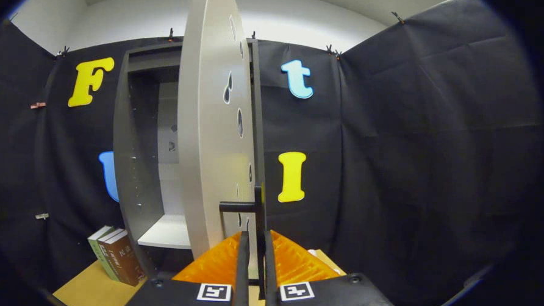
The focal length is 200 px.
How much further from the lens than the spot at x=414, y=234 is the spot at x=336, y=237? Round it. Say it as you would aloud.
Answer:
fifty-nine centimetres
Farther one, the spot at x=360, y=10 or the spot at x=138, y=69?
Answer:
the spot at x=360, y=10
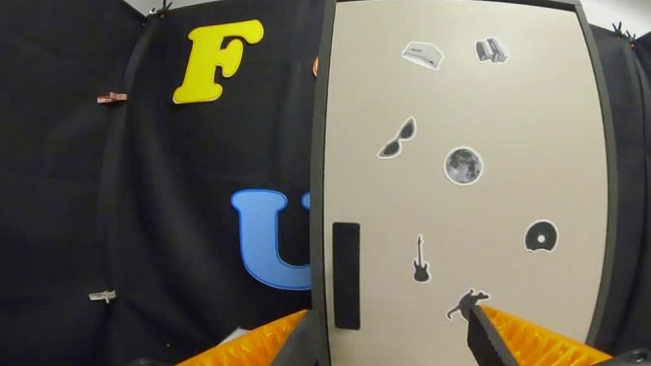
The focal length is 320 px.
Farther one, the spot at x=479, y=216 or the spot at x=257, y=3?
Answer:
the spot at x=257, y=3
